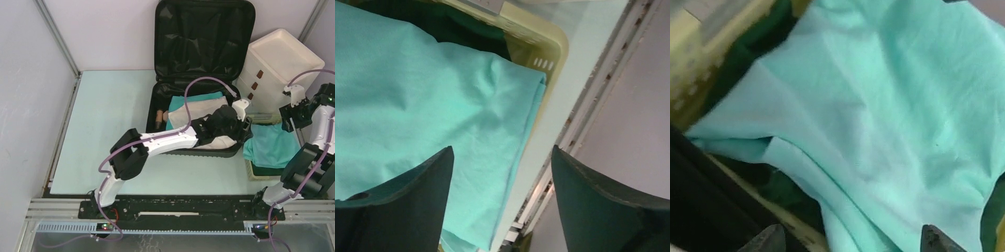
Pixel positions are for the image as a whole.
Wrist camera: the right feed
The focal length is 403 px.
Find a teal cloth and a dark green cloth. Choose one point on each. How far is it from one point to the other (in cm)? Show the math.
Teal cloth: at (898, 119), depth ≈ 29.3 cm
Dark green cloth: at (759, 40), depth ≈ 29.0 cm
Offset in the image plane ≈ 11.6 cm
Depth offset = 29.3 - 29.0 = 0.3 cm
Distance = sqrt(offset in the image plane^2 + depth offset^2) = sqrt(11.6^2 + 0.3^2) = 11.6 cm
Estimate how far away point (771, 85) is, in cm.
23.4
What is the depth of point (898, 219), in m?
0.212
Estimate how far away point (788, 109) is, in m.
0.208
